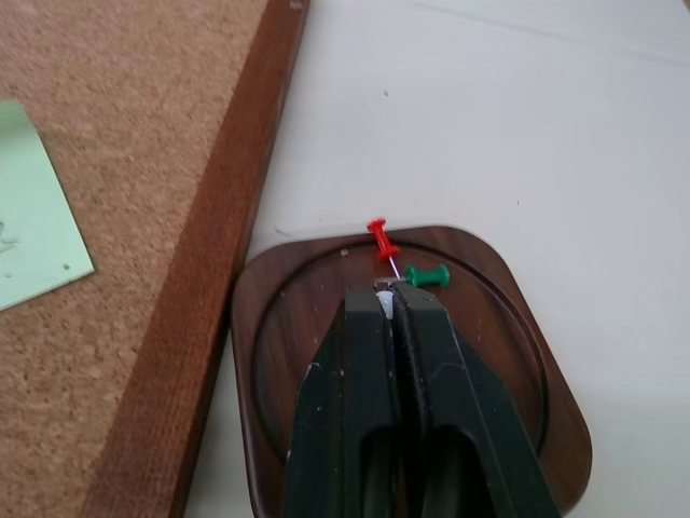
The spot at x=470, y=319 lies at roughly 12.7cm from the camera.
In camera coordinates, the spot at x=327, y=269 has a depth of 12.9cm.
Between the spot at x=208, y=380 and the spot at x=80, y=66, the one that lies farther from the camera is the spot at x=80, y=66.
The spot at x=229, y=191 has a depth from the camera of 13.6cm.
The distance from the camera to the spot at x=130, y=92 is 15.9cm.
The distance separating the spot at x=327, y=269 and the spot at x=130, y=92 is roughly 10.6cm.
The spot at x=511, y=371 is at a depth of 11.9cm.
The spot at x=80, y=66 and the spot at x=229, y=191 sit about 9.1cm from each other.
